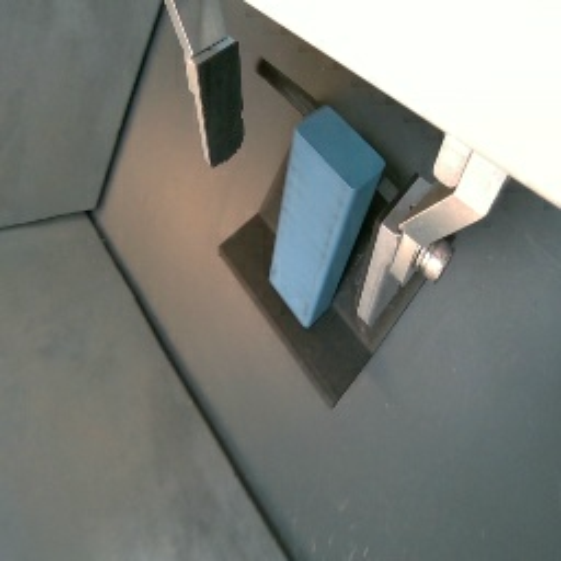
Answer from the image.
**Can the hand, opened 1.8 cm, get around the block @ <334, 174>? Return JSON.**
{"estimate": false}

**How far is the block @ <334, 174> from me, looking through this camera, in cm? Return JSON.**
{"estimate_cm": 15.6}

